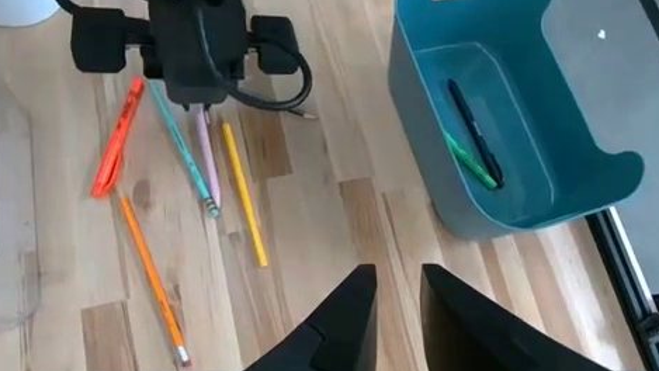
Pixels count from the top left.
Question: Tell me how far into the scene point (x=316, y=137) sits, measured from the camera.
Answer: 51.5 centimetres

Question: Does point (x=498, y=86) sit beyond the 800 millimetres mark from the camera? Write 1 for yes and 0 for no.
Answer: 0

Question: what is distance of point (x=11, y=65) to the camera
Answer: 50.8 centimetres

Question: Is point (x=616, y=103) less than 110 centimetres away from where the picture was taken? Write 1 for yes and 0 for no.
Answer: 0

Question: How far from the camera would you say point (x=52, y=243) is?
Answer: 44.9 centimetres

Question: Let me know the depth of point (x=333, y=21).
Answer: 57.1 centimetres

